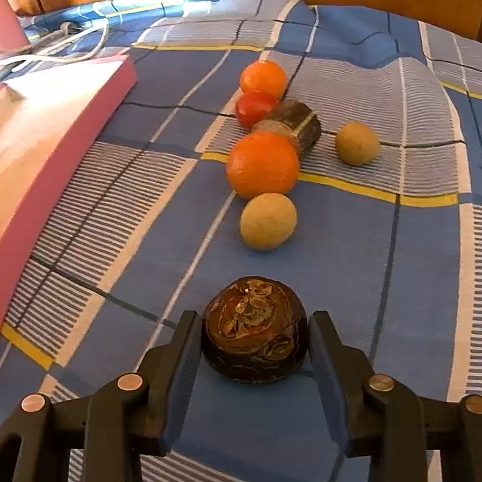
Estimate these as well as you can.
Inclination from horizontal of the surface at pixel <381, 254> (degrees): 0
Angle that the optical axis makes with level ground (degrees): 55
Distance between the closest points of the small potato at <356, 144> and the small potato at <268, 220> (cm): 5.7
